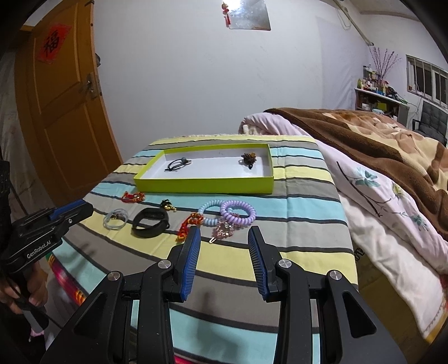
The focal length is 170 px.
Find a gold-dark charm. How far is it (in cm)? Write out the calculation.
Location: (167, 205)
Edges: (161, 201), (176, 210)
Apparent span = sqrt((176 - 161)**2 + (210 - 201)**2) = 17 px
True span ~ 3.1 cm
Distance = focal length * true span / apparent span = 170 * 3.1 / 17 = 31.0 cm
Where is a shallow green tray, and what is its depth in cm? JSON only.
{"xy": [204, 184], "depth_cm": 30.0}
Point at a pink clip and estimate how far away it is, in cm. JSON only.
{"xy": [222, 230], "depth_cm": 23.7}
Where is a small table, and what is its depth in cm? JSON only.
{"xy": [294, 246], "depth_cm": 19.8}
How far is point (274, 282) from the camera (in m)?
0.069
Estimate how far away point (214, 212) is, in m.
0.271
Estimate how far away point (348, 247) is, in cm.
17.4
